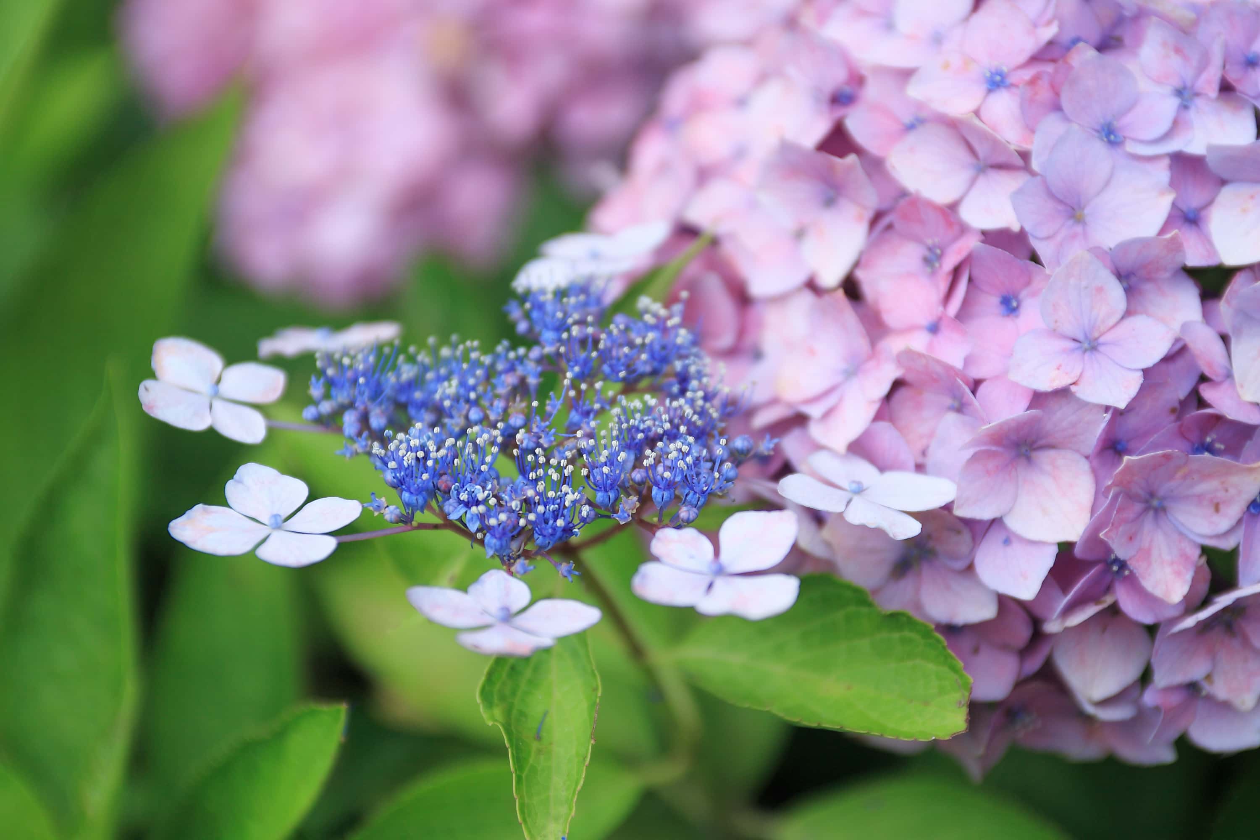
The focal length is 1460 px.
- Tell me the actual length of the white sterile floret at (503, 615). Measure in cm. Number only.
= 2.4
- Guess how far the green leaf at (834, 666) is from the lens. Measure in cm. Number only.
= 20.9
